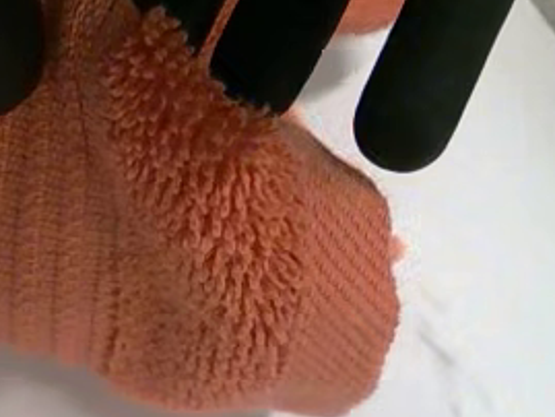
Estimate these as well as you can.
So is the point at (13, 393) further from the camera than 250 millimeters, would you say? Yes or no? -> no
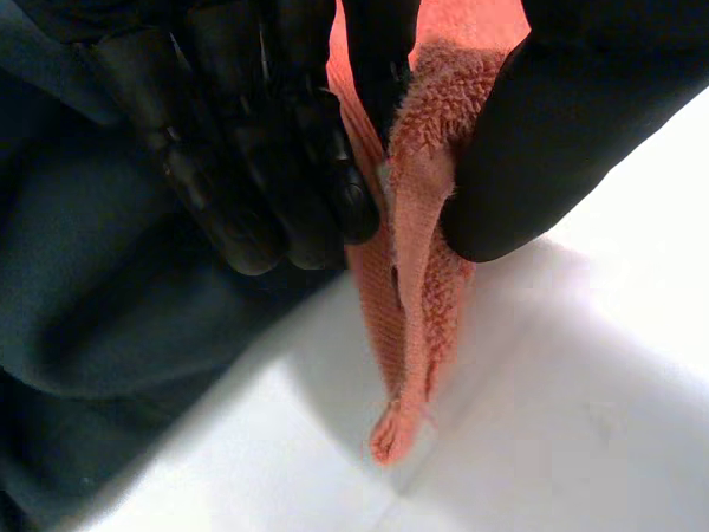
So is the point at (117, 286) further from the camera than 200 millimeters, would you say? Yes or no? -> no
